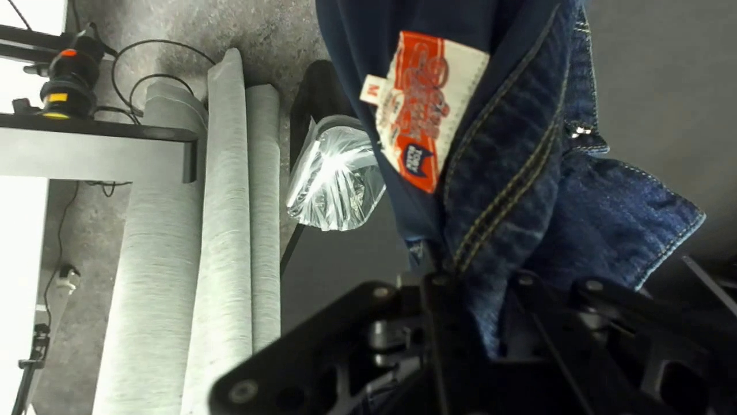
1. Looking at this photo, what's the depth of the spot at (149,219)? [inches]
I'd estimate 40.8 inches.
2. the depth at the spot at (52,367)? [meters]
About 2.602 meters.
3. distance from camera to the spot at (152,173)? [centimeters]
It's 28.7 centimeters away.
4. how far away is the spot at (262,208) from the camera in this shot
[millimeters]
Roughly 1070 millimeters.
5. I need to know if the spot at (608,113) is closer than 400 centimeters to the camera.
yes
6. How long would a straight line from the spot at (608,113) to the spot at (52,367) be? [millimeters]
I'd say 3537 millimeters.
